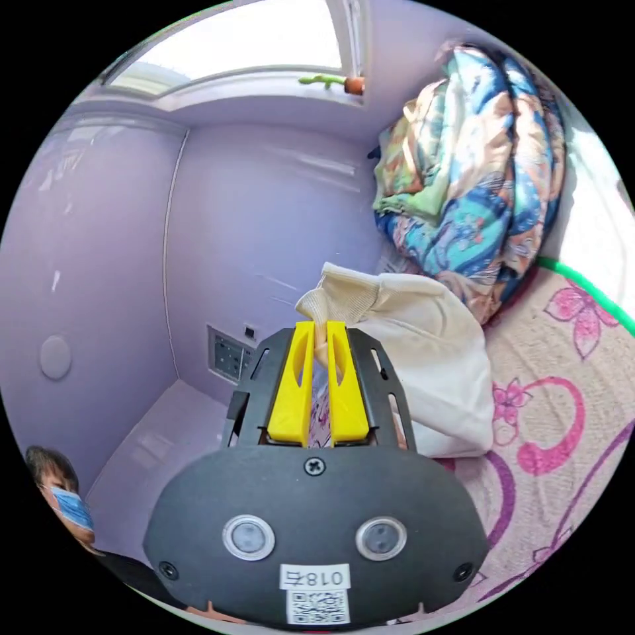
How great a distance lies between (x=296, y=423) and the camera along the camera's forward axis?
6.2 cm

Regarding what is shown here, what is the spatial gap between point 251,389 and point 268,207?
1493 millimetres

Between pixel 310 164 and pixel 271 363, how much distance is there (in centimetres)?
145.6

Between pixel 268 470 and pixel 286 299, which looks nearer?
pixel 268 470

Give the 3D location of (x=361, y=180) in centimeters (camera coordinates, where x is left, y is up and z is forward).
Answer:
(-27.6, 94.9, 101.4)

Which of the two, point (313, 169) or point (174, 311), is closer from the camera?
point (313, 169)

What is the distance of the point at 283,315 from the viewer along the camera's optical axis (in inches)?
64.00

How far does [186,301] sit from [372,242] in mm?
1990

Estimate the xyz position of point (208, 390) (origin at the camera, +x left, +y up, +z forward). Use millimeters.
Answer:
(1823, -1079, 2623)

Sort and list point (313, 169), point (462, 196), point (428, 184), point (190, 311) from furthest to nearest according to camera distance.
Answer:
point (190, 311)
point (313, 169)
point (428, 184)
point (462, 196)

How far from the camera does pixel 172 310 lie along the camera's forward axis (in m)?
1.931

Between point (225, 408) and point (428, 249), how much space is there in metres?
3.345

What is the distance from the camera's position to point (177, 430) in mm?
2060

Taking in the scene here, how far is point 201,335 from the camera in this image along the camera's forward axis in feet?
6.599

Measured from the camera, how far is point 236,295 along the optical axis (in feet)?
5.335

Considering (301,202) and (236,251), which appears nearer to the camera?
(301,202)

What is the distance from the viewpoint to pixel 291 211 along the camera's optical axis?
1204 mm

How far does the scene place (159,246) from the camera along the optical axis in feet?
4.809

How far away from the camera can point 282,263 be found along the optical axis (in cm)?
140.4

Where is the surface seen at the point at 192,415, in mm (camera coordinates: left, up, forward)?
(2021, -1441, 2366)

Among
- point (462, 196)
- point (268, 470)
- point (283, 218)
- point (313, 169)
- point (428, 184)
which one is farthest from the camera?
point (283, 218)

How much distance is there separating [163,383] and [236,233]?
263.7 cm

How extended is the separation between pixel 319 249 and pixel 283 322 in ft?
2.365
